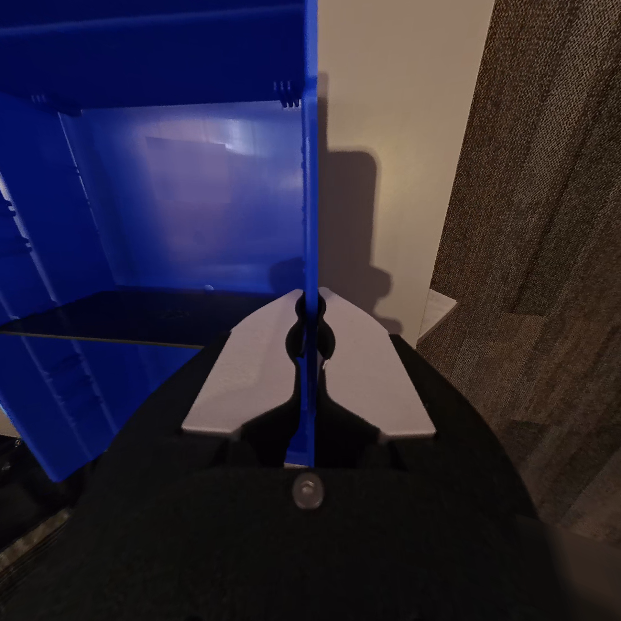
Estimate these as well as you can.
> For this image, is the surface at (587, 425) less than 2000 millimetres away from the camera? True or false?
true
> For this image, is the surface at (452, 364) less than 2000 millimetres away from the camera? True or false?
true
> For this image, is the surface at (361, 209) less than 100 millimetres away from the camera? True or false?
false
> For this image, is the surface at (457, 383) less than 480 millimetres away from the camera? True or false?
false
> For this image, is the surface at (370, 219) less than 100 millimetres away from the camera? True or false?
false
